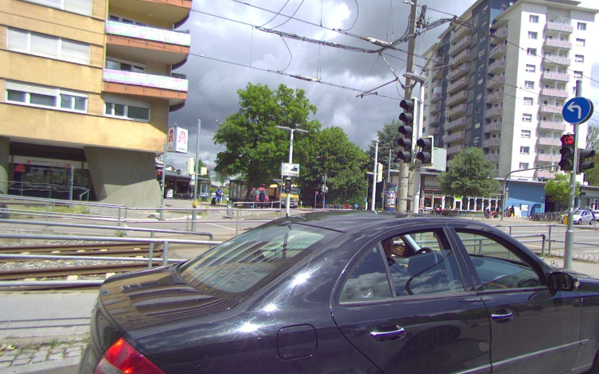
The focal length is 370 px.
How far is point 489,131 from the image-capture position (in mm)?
68394

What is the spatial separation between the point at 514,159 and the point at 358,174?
1115 inches

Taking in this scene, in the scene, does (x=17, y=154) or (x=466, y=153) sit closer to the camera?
(x=17, y=154)

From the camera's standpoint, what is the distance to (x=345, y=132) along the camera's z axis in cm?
6679

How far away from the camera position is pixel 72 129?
74.3 feet

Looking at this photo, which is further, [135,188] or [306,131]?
[306,131]

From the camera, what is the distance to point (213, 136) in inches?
1230

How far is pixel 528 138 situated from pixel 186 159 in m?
66.0

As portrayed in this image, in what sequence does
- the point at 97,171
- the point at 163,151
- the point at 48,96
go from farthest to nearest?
the point at 97,171 > the point at 48,96 > the point at 163,151

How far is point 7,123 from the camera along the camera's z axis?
21.5 metres

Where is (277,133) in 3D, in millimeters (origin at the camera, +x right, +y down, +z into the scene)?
(-1705, -4112, 29724)

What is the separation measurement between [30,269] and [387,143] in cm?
7447

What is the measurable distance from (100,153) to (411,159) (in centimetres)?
2228

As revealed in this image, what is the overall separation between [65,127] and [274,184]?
87.8 feet

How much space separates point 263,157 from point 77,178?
505 inches

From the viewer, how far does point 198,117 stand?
14.8 metres

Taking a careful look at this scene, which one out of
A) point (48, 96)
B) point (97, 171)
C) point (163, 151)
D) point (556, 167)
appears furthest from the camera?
point (97, 171)

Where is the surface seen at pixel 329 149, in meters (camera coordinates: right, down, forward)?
(5.39, -6.40, 64.94)

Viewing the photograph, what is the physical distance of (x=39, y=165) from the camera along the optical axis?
2544 cm

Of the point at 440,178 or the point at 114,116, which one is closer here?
the point at 114,116

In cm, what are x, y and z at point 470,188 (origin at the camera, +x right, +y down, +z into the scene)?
(2303, 19, 4790)

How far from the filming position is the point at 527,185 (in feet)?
192

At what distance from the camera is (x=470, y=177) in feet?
153
